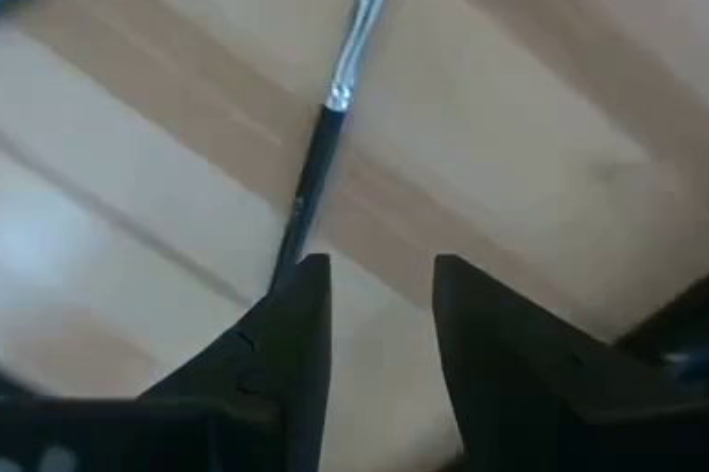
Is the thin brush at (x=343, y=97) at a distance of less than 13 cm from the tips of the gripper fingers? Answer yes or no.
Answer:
yes
